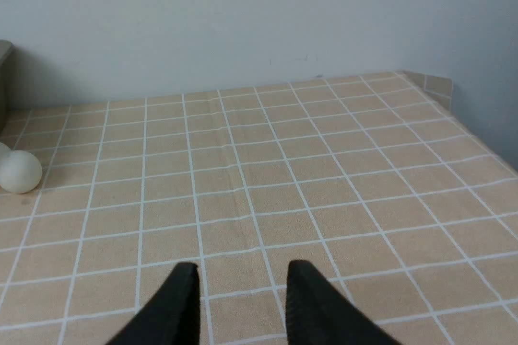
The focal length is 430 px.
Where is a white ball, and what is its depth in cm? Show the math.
Pixel: (18, 171)
Edge pixels: (11, 192), (28, 152)
Span in pixels = √((28 - 11)² + (192 - 152)²) = 43 px
Physical span ≈ 3.9 cm
Depth = focal length · physical span / span in pixels = 430 · 3.9 / 43 = 39.0 cm
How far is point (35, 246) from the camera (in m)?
0.346
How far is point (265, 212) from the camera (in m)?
0.363
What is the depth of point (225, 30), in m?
0.532
